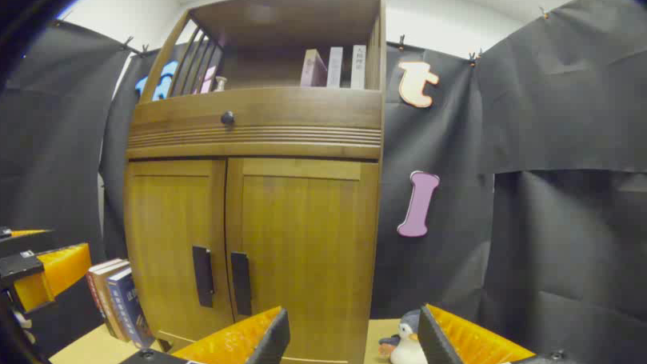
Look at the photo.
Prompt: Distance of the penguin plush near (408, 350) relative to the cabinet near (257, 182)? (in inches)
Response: 23.6 inches

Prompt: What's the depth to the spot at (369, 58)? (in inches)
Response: 24.7 inches

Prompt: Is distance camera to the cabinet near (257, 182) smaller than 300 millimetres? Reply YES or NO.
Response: NO

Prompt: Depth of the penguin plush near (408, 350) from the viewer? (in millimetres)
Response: 502 millimetres

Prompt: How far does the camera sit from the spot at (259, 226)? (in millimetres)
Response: 437 millimetres

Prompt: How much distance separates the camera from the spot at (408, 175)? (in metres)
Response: 1.051 metres

